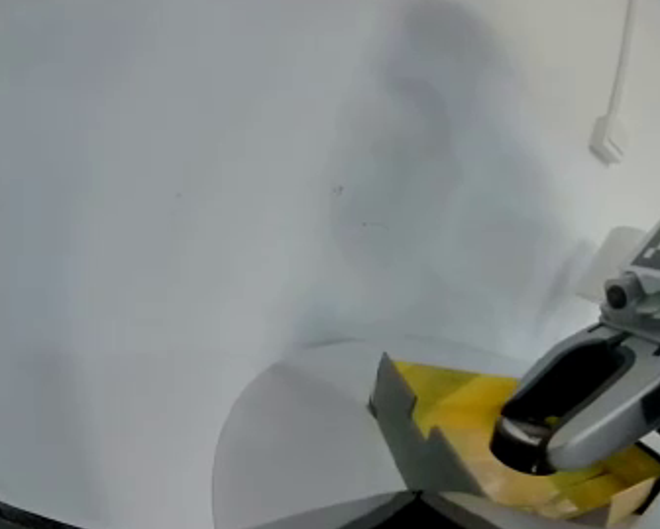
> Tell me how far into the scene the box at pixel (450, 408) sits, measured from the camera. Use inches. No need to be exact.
About 11 in.
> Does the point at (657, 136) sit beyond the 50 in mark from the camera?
No
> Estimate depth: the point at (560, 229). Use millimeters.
543 mm.
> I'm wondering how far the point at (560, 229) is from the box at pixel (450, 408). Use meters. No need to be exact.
Roughly 0.53 m in a straight line.
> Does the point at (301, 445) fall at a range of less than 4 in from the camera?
No
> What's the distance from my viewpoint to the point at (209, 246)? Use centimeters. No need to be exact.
Looks like 49 cm.
